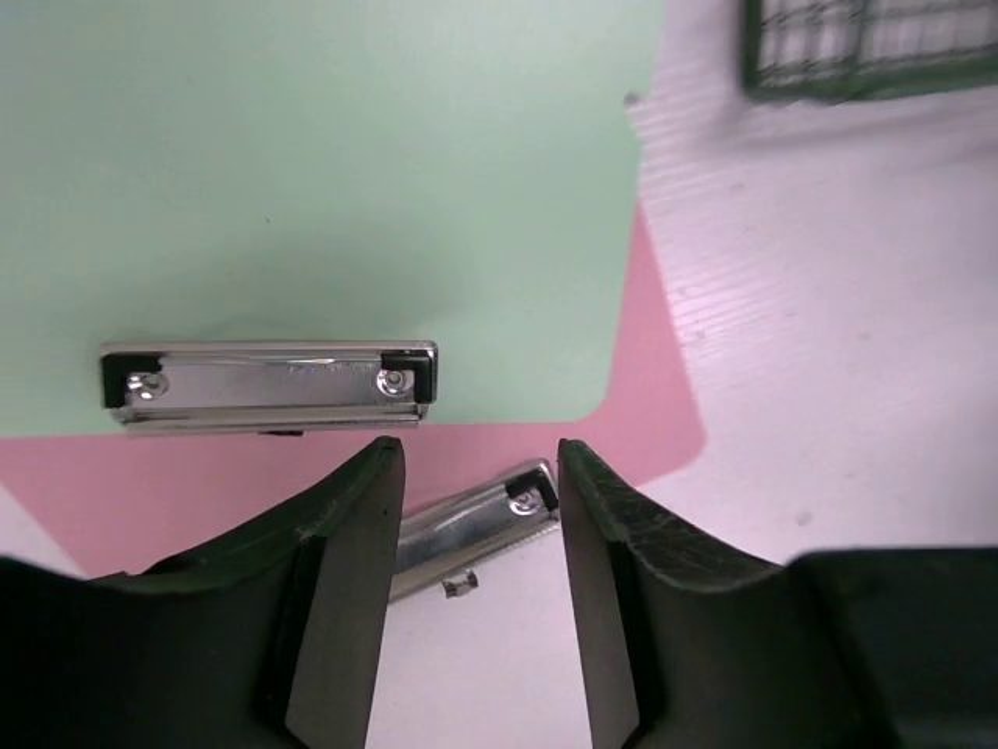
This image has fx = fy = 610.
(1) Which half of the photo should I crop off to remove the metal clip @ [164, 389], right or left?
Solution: left
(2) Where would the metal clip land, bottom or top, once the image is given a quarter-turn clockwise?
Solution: top
